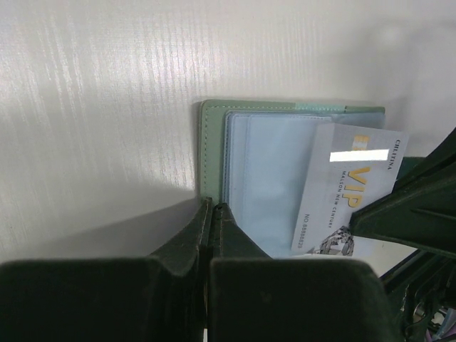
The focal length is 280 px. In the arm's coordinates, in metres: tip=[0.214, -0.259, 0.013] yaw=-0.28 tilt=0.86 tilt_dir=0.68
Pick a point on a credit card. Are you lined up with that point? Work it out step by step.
Credit card: pixel (346, 206)
Where the gripper would land if lowered vertically: (213, 207)
Gap right in the picture ≈ 0.079 m
Gap up in the picture ≈ -0.006 m
Picture right, in the arm's axes = (cos(yaw), sin(yaw)) = (cos(-0.28), sin(-0.28)) = (0.961, -0.276)
Picture up, in the arm's axes = (-sin(yaw), cos(yaw)) = (0.276, 0.961)
Move = gap right · picture right + gap up · picture up = 0.079 · (0.961, -0.276) + (-0.006) · (0.276, 0.961) = (0.074, -0.028) m
Goal = tip + move = (0.214, -0.259) + (0.074, -0.028) = (0.288, -0.287) m
Length of the move = √(0.074² + (-0.028)²) = 0.079 m
Lined up (within 0.02 m)? 0.079 ≥ 0.02, so no
